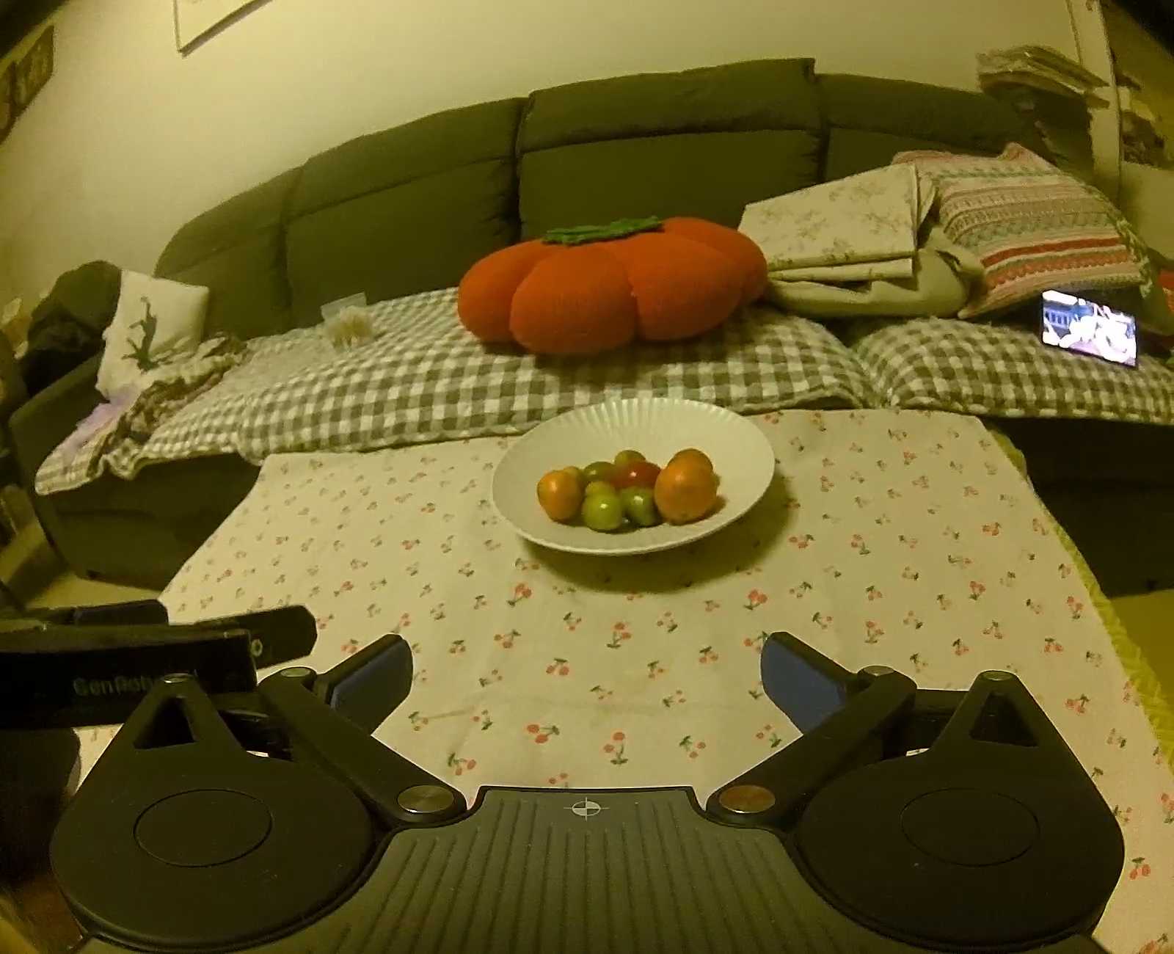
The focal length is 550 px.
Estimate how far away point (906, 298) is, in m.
0.54
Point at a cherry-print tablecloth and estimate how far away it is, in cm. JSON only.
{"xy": [881, 551], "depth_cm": 33.7}
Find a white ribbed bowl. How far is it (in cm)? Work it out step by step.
Pixel: (727, 434)
Edges: (492, 482), (776, 470)
Apparent size = sqrt((776 - 492)^2 + (482 - 470)^2) = 284 px
True size ≈ 21.0 cm
Distance = focal length * true size / apparent size = 550 * 21.0 / 284 = 40.7 cm
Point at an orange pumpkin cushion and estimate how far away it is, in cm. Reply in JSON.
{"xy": [610, 290], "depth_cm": 49.6}
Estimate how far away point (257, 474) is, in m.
0.63
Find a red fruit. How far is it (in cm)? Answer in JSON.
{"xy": [637, 474], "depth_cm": 40.6}
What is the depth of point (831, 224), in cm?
61.4
